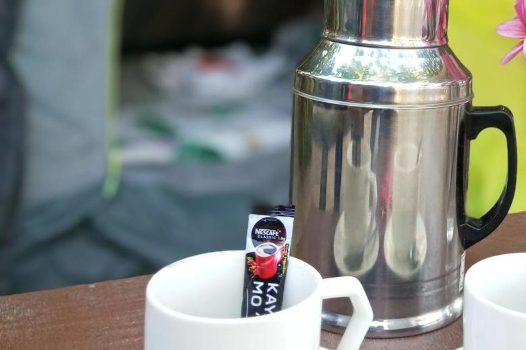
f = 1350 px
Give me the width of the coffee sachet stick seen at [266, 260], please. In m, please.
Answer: 0.024
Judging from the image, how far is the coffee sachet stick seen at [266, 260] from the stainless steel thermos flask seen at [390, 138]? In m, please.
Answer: 0.119
